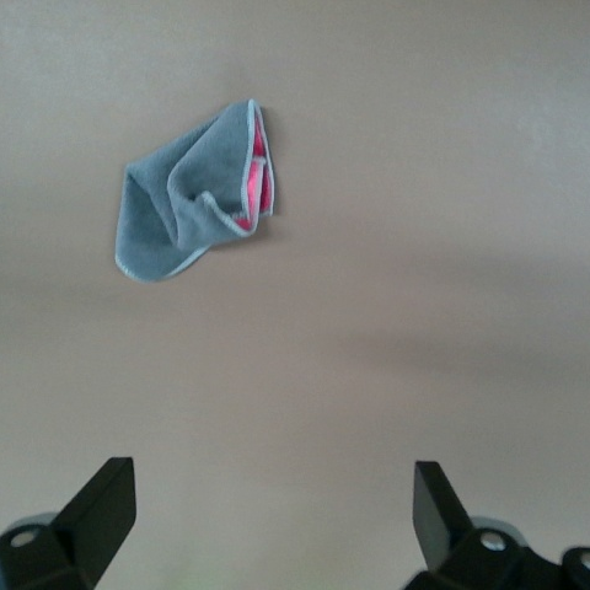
Which horizontal direction must the towel @ (199, 193) itself travel to be centred in the picture?
Answer: right
Considering only down and up in the image, which one backs the gripper off from the pink underside?
Answer: down
in the photo, which way should the gripper shift sideways to get in line with the pink underside?
Answer: left
